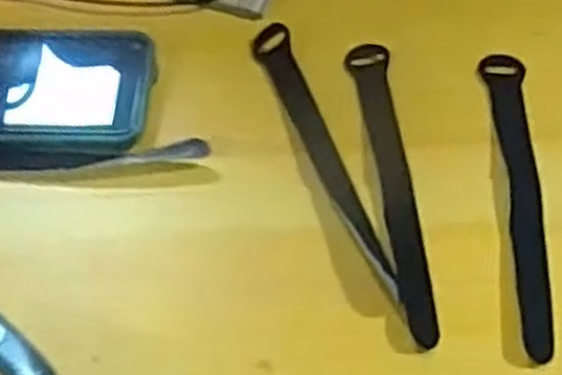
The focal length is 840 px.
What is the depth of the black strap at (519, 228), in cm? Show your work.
Endpoints: (499, 54), (548, 363)
Real size ≈ 16.6 cm
Size in pixels = √((548 - 499)² + (363 - 54)²) = 313 px
Depth = focal length × real size / size in pixels = 840 × 16.6 / 313 = 44.5 cm
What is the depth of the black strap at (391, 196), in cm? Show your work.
Endpoints: (364, 43), (420, 348)
Real size ≈ 16.6 cm
Size in pixels = √((420 - 364)² + (348 - 43)²) = 310 px
Depth = focal length × real size / size in pixels = 840 × 16.6 / 310 = 45.0 cm
